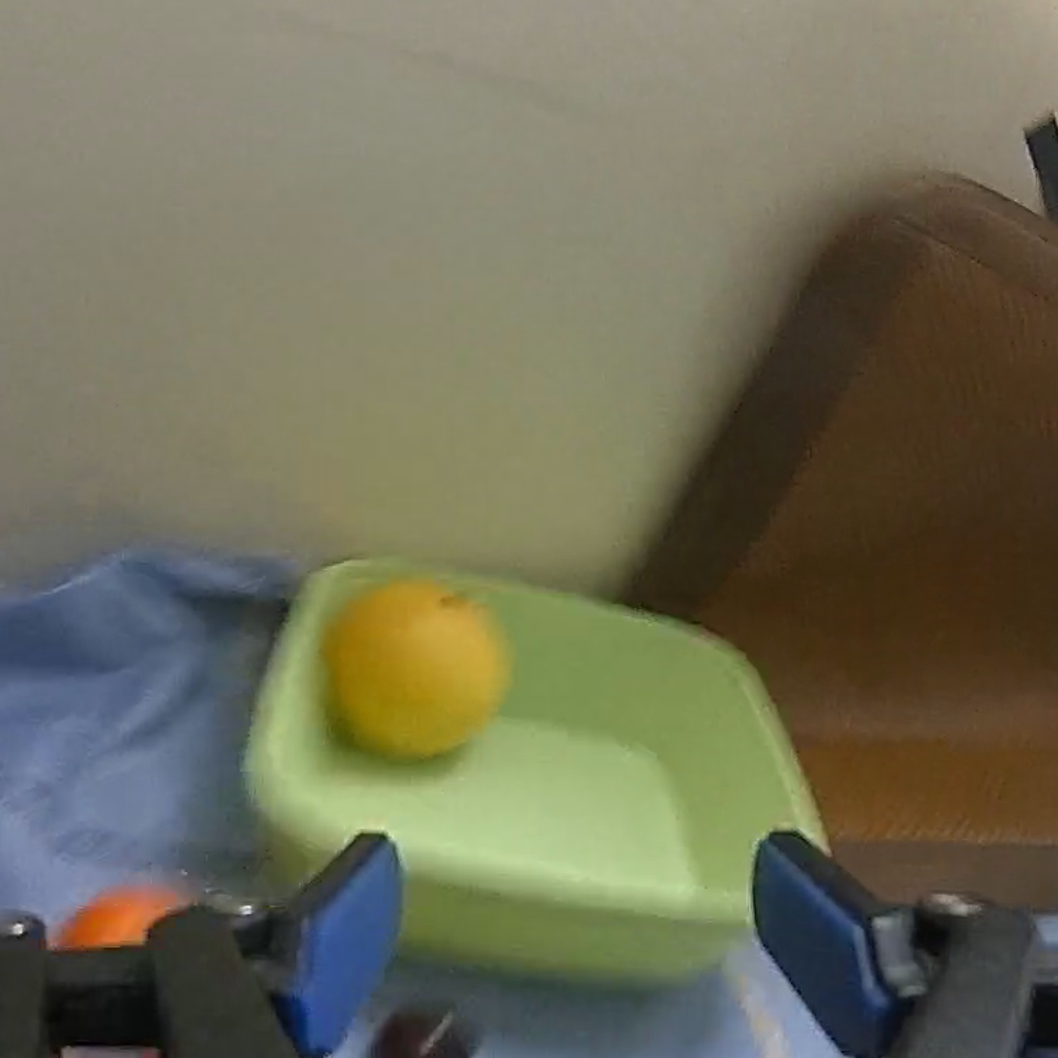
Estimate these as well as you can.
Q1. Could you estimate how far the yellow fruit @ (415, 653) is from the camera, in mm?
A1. 349 mm

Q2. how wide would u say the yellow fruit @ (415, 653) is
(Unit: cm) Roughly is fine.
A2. 6 cm

